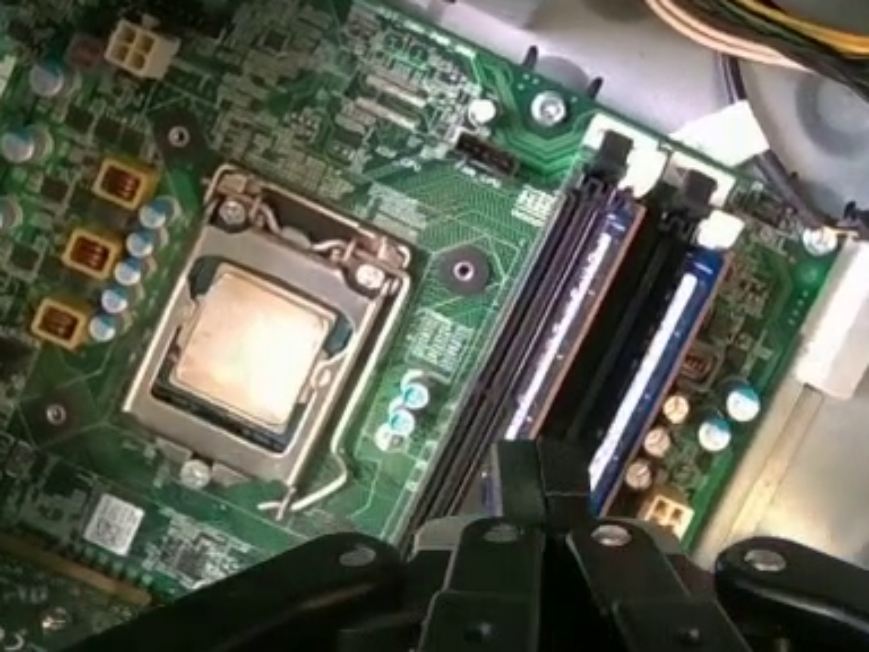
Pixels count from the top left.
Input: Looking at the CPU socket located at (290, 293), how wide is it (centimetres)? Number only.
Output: 5.2
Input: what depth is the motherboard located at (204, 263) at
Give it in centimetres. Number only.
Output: 21.2
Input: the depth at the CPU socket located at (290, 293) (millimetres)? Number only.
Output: 212
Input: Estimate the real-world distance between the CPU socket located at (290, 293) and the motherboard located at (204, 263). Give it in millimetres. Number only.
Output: 22
